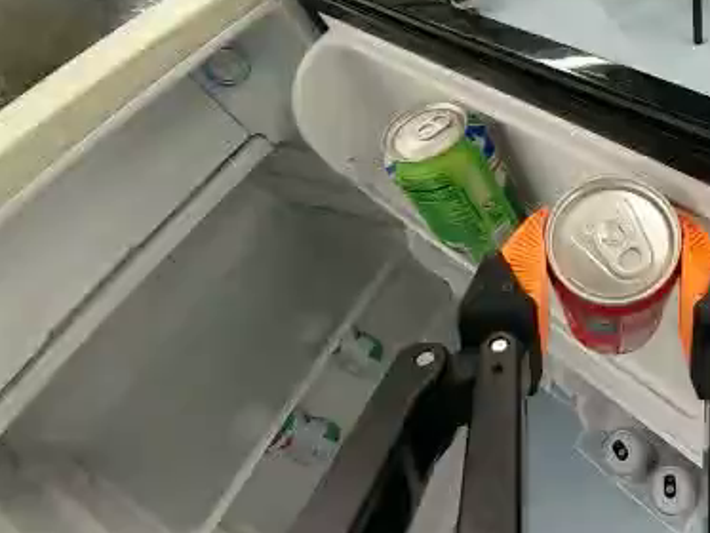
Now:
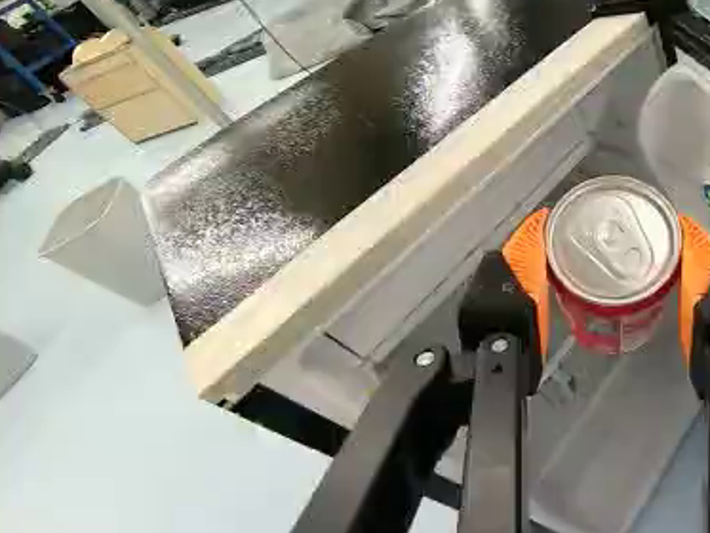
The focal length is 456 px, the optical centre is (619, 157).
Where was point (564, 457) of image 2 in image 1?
hidden
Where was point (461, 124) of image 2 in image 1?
out of view
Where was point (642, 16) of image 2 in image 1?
out of view
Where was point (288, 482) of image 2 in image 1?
out of view
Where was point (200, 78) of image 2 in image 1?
out of view
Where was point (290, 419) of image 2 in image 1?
out of view
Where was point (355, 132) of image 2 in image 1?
out of view
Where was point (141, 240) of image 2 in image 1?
out of view
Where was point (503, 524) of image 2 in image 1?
on the gripper
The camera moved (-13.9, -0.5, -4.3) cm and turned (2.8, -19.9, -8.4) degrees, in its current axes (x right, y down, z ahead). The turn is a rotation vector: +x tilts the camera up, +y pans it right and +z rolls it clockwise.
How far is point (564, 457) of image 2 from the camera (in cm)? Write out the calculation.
Same point in image 1: hidden, so can't triangulate
Depth ≈ 65.3 cm
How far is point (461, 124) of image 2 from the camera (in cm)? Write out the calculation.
Same point in image 1: out of view, so can't triangulate
Depth ≈ 40.1 cm
